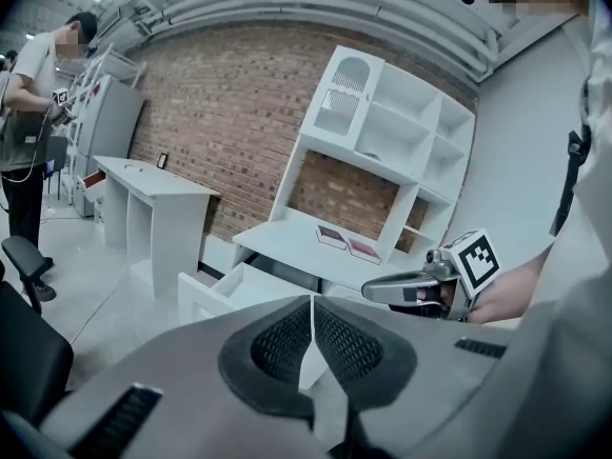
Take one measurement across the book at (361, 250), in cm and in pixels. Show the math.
Physical span ≈ 19.9 cm
Edges: (348, 245), (380, 258)
Apparent span = √((380 - 348)² + (258 - 245)²) = 35 px
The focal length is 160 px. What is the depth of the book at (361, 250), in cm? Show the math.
Distance = focal length · physical span / apparent span = 160 · 19.9 / 35 = 91.0 cm
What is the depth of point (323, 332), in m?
0.089
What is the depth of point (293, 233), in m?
0.839
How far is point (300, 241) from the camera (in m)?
0.753
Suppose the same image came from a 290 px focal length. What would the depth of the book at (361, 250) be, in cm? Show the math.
Distance = focal length · physical span / apparent span = 290 · 19.9 / 35 = 164.9 cm
